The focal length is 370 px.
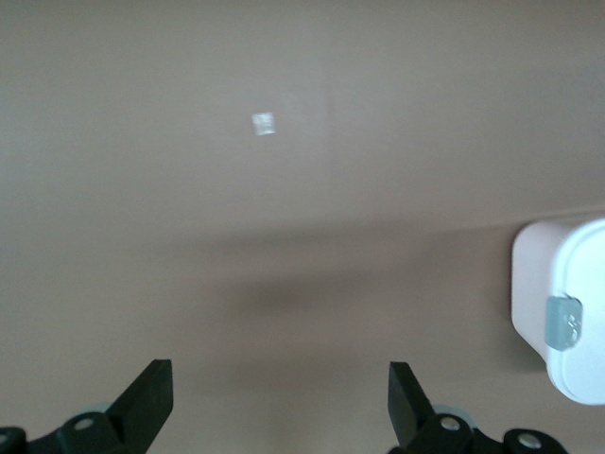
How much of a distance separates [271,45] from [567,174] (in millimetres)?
473

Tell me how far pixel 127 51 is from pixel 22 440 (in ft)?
1.745

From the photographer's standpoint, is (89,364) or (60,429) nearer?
(60,429)

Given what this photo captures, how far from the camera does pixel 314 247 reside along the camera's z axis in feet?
1.840

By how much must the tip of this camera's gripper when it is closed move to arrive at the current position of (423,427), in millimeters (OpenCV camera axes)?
(46, -3, -55)

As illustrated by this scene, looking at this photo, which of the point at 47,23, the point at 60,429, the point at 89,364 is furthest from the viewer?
the point at 89,364

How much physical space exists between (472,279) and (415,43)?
361 millimetres

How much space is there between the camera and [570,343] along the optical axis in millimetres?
433

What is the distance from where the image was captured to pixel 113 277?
566 mm

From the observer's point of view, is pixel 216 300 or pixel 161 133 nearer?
pixel 161 133

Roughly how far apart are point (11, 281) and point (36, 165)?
0.190m

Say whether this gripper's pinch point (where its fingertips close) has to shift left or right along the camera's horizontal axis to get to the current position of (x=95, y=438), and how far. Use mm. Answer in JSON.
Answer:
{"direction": "left", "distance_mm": 46}

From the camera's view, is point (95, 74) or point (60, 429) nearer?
point (60, 429)

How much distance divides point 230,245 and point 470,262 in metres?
0.373

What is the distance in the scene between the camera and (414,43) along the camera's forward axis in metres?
0.503

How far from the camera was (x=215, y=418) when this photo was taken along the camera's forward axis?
0.621 meters

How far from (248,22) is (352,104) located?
0.589 ft

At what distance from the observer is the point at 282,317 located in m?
0.584

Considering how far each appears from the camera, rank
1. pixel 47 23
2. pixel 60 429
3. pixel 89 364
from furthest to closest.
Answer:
pixel 89 364, pixel 47 23, pixel 60 429

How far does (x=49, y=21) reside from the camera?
1.611 ft

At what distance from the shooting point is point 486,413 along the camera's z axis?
62.6cm

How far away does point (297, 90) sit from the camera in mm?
514

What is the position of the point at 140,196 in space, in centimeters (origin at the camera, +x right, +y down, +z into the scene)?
(-24.5, -5.2, 54.1)

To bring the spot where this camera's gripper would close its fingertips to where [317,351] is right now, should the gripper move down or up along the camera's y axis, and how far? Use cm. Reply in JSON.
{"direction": "down", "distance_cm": 13.4}

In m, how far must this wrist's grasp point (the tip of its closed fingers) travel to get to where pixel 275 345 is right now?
0.449

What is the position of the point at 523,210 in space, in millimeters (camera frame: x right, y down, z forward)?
(332, -31, 554)

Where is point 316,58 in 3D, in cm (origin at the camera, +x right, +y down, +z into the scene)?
(1.5, -23.9, 50.5)
